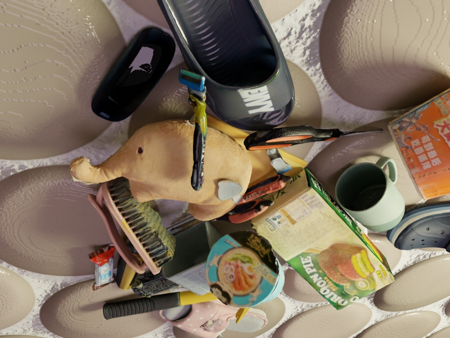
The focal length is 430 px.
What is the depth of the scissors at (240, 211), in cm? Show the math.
Edge pixels: (174, 234), (289, 176)
True size across the view ≈ 18.9 cm
Size in the image = sqrt((289 - 174)^2 + (234 - 176)^2) = 129 px
Distance = focal length * true size / size in the image = 430 * 18.9 / 129 = 63.0 cm
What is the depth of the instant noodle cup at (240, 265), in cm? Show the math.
Edge pixels: (206, 273), (283, 273)
True size across the view ≈ 12.0 cm
Size in the image = 283 - 206 = 77 px
Distance = focal length * true size / size in the image = 430 * 12.0 / 77 = 67.0 cm
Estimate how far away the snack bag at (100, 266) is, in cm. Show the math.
Edge pixels: (102, 247), (107, 284)
True size across the view ≈ 6.4 cm
Size in the image = sqrt((107 - 102)^2 + (284 - 247)^2) = 37 px
Distance = focal length * true size / size in the image = 430 * 6.4 / 37 = 74.4 cm
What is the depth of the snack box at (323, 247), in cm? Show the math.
Edge pixels: (274, 193), (369, 294)
True size across the view ≈ 22.4 cm
Size in the image = sqrt((369 - 274)^2 + (294 - 193)^2) = 139 px
Distance = focal length * true size / size in the image = 430 * 22.4 / 139 = 69.3 cm
